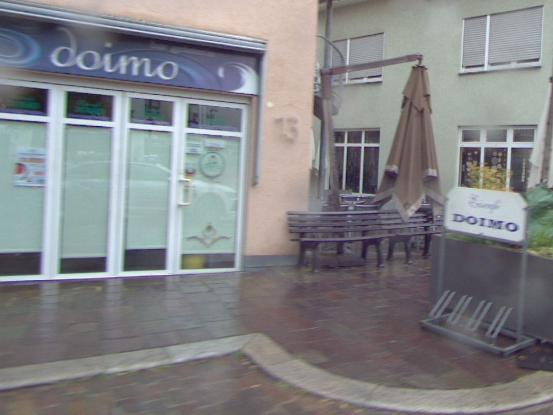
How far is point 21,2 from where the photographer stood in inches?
239

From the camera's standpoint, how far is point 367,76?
51.9 feet

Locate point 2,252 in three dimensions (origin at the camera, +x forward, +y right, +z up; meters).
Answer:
(6.61, -3.06, -0.47)

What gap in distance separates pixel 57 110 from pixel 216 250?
2.51 metres

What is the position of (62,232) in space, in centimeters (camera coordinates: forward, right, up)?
(677, -249, -27)

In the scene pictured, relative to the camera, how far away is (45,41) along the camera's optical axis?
250 inches

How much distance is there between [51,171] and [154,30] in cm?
200

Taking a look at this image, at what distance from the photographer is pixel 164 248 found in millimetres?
7092

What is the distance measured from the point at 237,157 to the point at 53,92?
226cm

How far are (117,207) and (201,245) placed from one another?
1.14m

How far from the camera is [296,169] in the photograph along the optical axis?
7412 mm

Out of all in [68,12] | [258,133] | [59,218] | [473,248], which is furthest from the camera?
[258,133]

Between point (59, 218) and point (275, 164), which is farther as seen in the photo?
point (275, 164)

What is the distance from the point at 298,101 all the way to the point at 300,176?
3.30 feet

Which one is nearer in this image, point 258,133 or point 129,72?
point 129,72

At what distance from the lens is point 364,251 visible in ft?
27.0

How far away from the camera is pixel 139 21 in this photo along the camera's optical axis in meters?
6.50

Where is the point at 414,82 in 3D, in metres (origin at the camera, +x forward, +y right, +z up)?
(8.23, 2.23, 1.95)

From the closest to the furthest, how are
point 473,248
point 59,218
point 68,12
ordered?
point 473,248
point 68,12
point 59,218

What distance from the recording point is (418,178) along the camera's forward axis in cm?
829

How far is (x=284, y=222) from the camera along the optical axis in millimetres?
7463

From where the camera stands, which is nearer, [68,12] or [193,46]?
[68,12]

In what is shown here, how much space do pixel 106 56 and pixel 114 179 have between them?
1.41 meters
